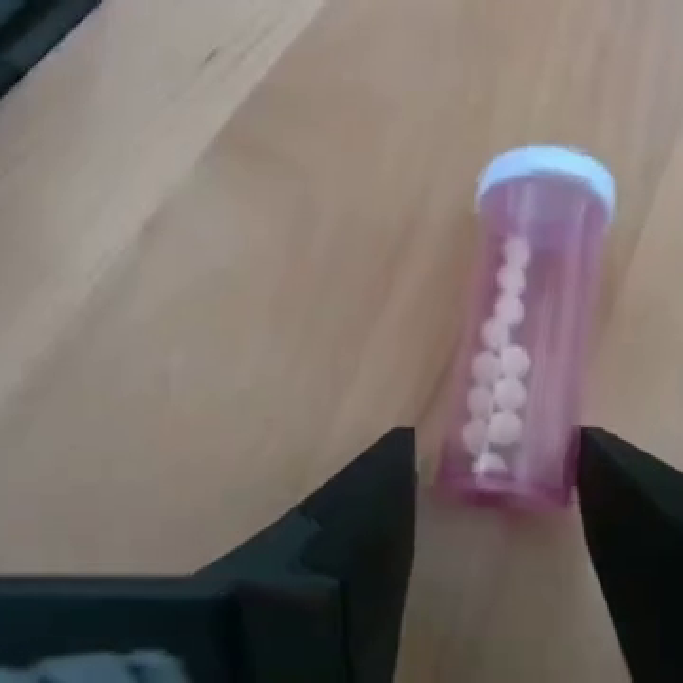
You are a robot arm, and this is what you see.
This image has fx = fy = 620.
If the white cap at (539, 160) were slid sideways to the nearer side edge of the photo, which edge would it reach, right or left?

Right.

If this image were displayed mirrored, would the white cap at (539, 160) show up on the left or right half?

Left.

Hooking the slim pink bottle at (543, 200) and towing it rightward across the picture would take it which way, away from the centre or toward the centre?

Away from the centre.

